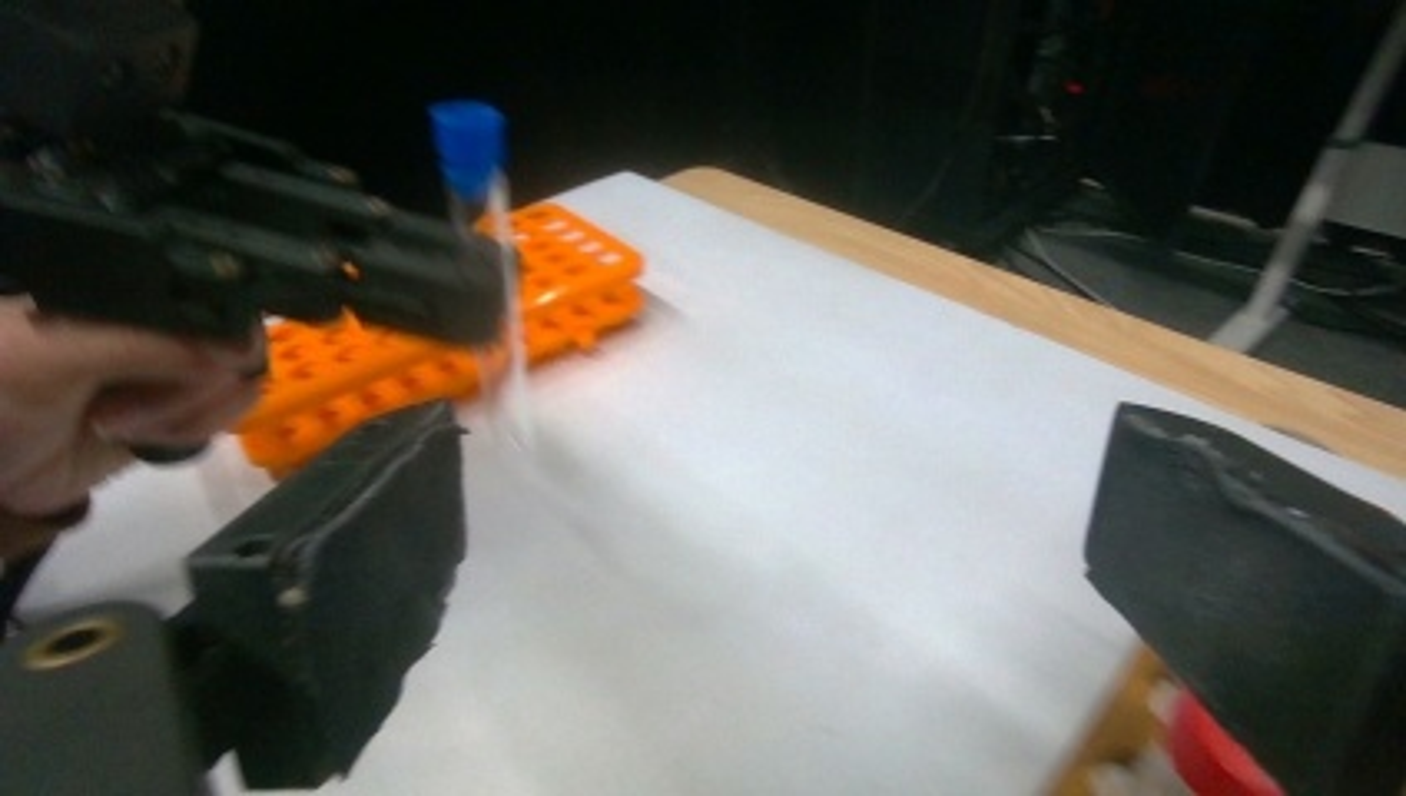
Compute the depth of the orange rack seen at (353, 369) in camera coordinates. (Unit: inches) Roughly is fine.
14

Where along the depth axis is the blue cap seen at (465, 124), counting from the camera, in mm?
182

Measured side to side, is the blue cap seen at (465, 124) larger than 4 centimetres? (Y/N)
N

